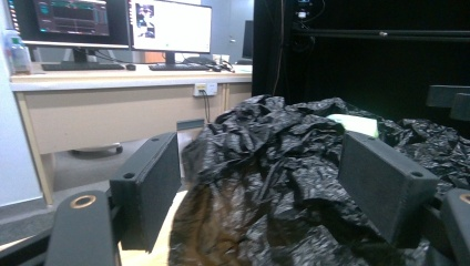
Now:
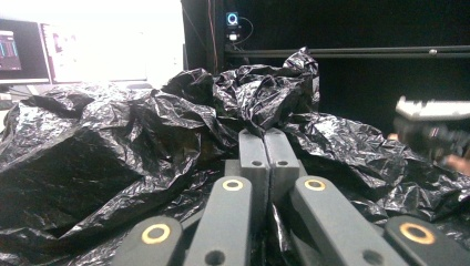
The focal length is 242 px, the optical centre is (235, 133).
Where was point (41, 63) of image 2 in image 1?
[123, 31]
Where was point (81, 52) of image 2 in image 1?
[156, 23]
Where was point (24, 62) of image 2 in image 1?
[111, 29]
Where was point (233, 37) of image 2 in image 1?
[302, 14]
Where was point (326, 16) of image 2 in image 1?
out of view
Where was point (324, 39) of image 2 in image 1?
[406, 20]
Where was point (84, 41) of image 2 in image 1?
[160, 12]
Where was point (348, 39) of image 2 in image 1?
[437, 20]
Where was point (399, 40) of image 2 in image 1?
out of view
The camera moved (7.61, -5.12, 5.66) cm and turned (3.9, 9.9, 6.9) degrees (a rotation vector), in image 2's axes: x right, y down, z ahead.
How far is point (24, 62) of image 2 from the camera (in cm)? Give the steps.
In image 1: (111, 29)
Lens distortion: small
Without the rotation = (111, 29) rotated by (-3.9, -9.9, -6.9) degrees = (45, 57)
Shift in x = 45 − 24 = 21 px
Pixels from centre = 45 − 235 = -190 px
Depth = (focal length × move right − pixels from centre × move ahead) / shift = (242 × 7.61 − (-190) × 5.66) / 21 = (1841.62 − (-1075.4)) / 21 = 2917.02 / 21 = 138.9 cm
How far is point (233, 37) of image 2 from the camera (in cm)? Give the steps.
In image 1: (302, 14)
Lens distortion: small
Without the rotation = (302, 14) rotated by (-3.9, -9.9, -6.9) degrees = (245, 32)
Shift in x = 245 − 233 = 12 px
Pixels from centre = 245 − 235 = 10 px
Depth = (focal length × move right − pixels from centre × move ahead) / shift = (242 × 7.61 − 10 × 5.66) / 12 = (1841.62 − 56.6) / 12 = 1785.02 / 12 = 148.8 cm
